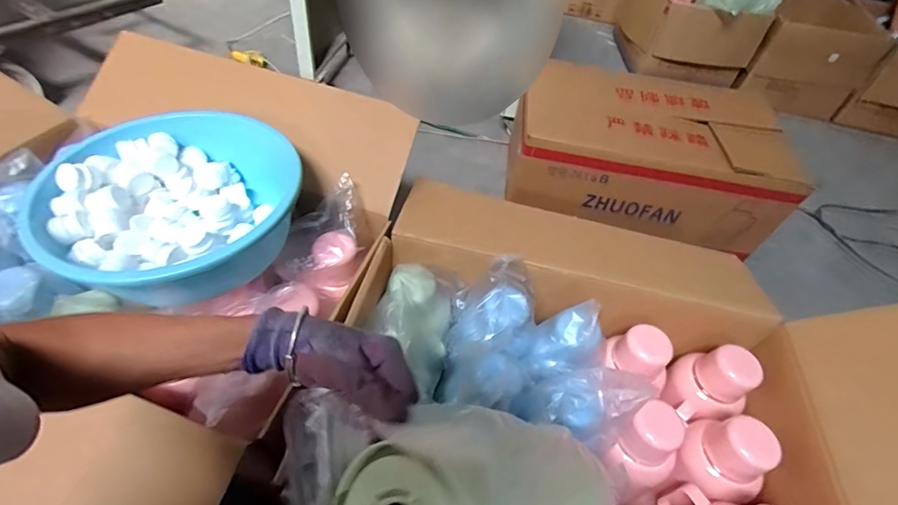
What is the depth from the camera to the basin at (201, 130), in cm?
69.6
